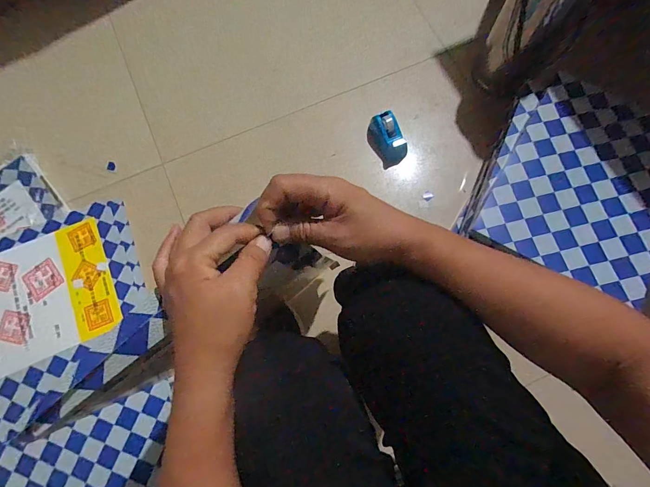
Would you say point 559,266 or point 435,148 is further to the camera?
point 435,148

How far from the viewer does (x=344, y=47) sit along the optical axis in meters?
1.00

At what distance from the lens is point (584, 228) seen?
0.64 metres

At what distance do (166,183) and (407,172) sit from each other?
1.944 feet

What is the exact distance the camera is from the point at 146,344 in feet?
1.02

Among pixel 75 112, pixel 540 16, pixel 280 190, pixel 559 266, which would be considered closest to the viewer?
pixel 280 190

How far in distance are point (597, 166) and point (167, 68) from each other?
3.449ft

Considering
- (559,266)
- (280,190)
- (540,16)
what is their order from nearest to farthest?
(280,190) < (559,266) < (540,16)

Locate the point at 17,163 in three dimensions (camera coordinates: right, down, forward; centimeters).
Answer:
(-74.3, -19.5, 85.0)

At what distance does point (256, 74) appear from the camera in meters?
0.98

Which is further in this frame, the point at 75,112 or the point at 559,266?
the point at 75,112

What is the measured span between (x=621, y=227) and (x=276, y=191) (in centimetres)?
67.5

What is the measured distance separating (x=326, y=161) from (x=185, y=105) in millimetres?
428

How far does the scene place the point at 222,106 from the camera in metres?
0.96

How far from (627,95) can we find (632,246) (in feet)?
1.04

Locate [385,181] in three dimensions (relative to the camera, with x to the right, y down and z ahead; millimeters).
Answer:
(148, -151, 856)

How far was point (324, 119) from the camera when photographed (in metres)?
0.88

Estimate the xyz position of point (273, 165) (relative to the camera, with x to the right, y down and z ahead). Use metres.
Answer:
(-0.130, -0.195, 0.879)

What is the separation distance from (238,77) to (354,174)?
443 mm

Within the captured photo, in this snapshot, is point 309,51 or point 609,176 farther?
point 309,51

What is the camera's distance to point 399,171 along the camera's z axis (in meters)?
0.86

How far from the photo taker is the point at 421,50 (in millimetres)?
1014

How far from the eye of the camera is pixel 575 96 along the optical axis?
2.380 ft
